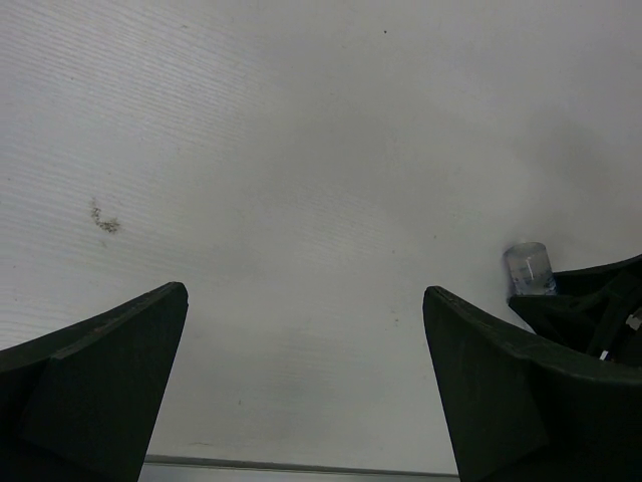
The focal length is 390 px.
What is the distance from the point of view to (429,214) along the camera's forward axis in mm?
309

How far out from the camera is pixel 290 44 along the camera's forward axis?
0.260 m

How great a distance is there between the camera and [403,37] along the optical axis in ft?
0.950

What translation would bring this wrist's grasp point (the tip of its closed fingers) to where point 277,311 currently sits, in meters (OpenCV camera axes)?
(-0.022, 0.028, 0.122)

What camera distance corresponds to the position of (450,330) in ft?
0.390

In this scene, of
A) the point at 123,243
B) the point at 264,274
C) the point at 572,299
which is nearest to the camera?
the point at 123,243

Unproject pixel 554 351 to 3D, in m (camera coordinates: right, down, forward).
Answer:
(0.051, 0.023, 0.084)

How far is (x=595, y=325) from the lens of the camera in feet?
0.867

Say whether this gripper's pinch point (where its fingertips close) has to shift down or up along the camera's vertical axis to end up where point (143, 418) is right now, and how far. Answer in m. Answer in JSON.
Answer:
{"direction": "down", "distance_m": 0.034}

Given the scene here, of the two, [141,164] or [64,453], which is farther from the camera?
[141,164]

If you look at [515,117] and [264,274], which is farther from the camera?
[515,117]

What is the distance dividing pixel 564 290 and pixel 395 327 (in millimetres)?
147

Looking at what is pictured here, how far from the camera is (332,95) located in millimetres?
274

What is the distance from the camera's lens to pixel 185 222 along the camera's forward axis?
0.807 feet

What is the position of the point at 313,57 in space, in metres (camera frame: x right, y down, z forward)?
(-0.002, -0.129, 0.266)

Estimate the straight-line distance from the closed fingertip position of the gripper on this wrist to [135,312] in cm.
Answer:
6.0

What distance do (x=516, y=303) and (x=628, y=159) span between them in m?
0.202

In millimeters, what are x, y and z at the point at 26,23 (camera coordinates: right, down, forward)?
(-157, -120, 209)

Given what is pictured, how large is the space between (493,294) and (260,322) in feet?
0.669

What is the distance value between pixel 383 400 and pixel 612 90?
0.360m

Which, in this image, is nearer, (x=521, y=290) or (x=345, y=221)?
(x=345, y=221)

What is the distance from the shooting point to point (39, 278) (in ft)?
0.724

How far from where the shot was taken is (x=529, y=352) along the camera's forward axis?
0.272 feet

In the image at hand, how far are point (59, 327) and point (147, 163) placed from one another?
0.358 feet

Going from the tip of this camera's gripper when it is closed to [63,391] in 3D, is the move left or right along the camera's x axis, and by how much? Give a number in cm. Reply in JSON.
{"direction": "left", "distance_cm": 4.6}

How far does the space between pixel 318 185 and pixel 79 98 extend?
152 mm

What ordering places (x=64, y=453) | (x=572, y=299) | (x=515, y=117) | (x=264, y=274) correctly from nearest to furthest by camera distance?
(x=64, y=453), (x=264, y=274), (x=572, y=299), (x=515, y=117)
